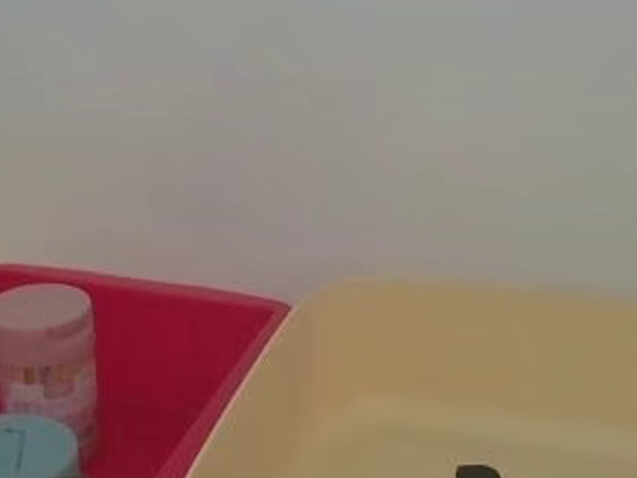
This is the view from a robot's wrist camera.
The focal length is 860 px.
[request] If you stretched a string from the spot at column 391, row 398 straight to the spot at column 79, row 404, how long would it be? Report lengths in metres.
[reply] 0.165 metres
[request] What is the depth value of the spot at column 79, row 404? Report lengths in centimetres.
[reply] 38.7 centimetres
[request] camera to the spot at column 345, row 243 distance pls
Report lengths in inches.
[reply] 20.2 inches
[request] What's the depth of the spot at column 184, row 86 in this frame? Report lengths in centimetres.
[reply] 50.2 centimetres
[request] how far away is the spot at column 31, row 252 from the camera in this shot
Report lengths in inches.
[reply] 22.3 inches
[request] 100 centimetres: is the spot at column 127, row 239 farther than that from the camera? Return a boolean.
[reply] false
